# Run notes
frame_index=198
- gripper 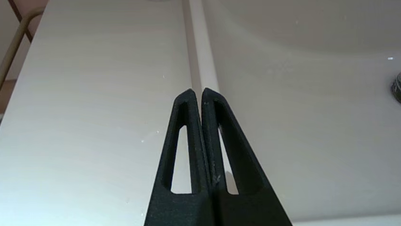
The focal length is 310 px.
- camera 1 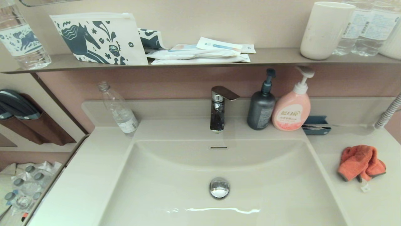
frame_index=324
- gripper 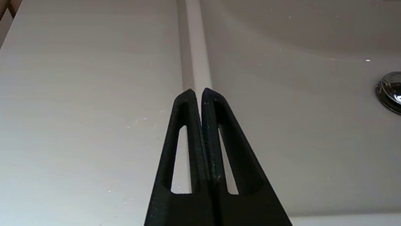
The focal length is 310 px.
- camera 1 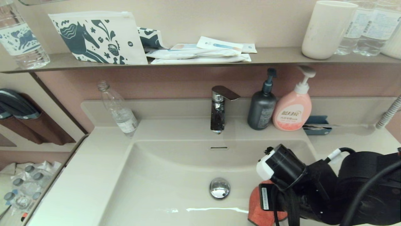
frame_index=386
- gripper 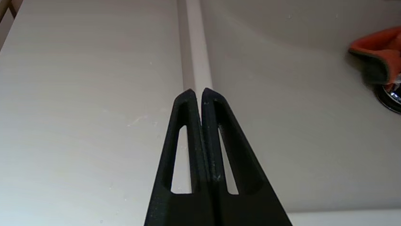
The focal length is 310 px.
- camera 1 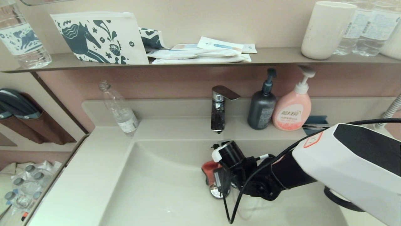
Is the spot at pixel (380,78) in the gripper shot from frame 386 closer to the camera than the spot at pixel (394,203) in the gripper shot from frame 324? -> No.
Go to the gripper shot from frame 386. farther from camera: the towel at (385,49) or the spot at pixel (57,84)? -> towel at (385,49)
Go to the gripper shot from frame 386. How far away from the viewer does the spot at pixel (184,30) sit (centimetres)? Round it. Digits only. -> 35
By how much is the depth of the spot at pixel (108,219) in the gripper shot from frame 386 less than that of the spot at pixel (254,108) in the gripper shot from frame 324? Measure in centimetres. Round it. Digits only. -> 16
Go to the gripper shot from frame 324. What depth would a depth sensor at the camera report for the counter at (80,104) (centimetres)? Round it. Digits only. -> 31
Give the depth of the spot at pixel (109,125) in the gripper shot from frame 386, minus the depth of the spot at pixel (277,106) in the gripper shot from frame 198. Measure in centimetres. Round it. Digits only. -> -11
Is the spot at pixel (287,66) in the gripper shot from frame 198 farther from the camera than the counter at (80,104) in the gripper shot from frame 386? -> Yes.
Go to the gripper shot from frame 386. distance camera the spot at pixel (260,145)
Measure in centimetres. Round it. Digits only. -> 37
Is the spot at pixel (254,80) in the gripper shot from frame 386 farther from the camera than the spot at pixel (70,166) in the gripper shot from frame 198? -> Yes.
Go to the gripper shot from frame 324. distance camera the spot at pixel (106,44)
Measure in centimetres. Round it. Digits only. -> 37
